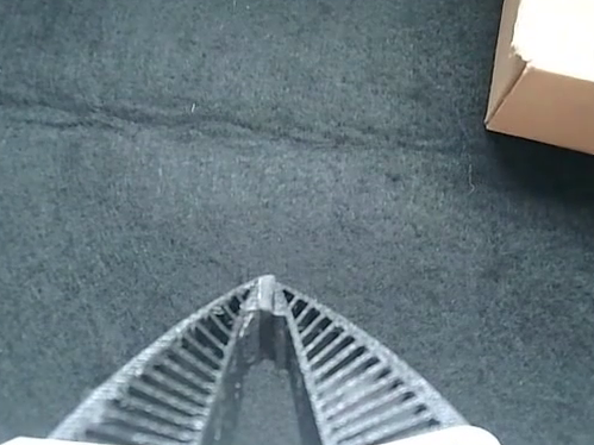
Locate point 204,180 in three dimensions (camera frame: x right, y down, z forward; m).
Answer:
(-0.034, -0.015, 0.198)

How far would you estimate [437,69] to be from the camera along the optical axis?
0.720 ft

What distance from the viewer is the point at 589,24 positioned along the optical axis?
0.675ft

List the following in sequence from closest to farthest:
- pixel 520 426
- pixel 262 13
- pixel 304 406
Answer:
pixel 304 406 < pixel 520 426 < pixel 262 13

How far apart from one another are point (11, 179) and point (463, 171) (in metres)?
0.164

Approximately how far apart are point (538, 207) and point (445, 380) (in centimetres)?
7.3

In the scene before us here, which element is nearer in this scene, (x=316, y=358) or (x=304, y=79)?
(x=316, y=358)

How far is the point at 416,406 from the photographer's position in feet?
0.288

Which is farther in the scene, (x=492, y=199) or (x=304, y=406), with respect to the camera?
(x=492, y=199)

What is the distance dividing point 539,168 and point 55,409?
0.598ft

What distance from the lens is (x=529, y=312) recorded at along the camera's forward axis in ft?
0.575

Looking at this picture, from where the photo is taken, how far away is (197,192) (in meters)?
0.196

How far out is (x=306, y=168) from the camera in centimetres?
20.0

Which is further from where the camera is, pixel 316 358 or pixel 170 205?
pixel 170 205

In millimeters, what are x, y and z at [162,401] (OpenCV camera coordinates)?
(-22, 29, 89)

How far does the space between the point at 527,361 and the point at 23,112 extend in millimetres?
199

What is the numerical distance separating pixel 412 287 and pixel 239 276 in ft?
0.189

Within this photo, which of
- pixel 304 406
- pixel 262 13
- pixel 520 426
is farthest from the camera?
pixel 262 13

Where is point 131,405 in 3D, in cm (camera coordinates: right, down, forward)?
(-2.6, 2.9, 8.8)

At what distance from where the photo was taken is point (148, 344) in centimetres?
17.3

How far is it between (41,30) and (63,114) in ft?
0.142

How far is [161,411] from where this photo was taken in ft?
0.291

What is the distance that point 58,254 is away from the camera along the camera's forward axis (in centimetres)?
18.7
